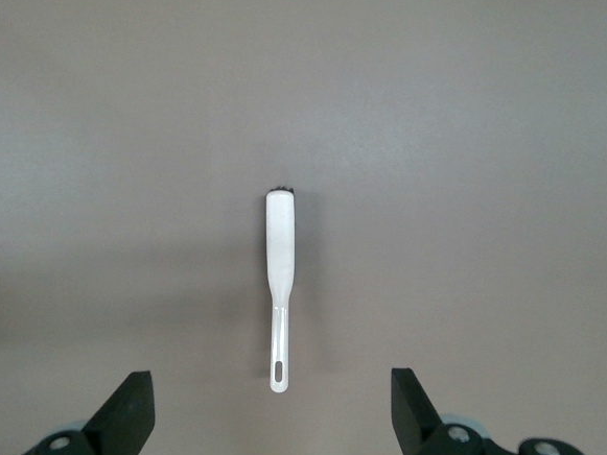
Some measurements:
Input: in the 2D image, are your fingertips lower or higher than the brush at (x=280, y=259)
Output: lower
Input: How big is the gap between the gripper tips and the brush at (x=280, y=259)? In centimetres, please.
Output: 39.9 cm
